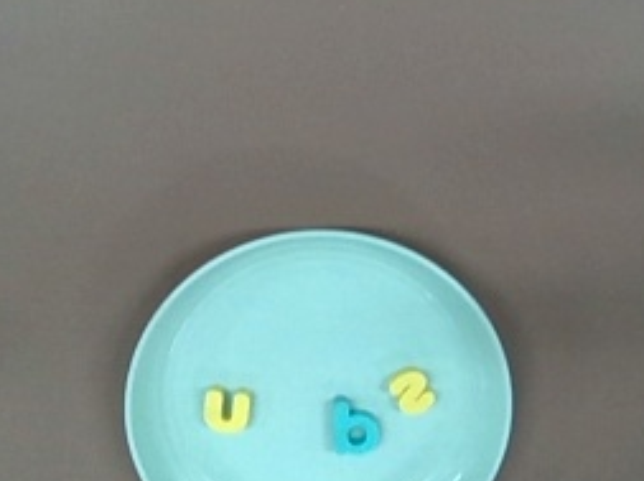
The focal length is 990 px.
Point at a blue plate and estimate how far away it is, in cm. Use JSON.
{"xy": [319, 400], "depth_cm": 52.4}
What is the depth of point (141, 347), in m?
0.49
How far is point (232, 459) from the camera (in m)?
0.53
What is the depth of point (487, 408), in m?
0.52
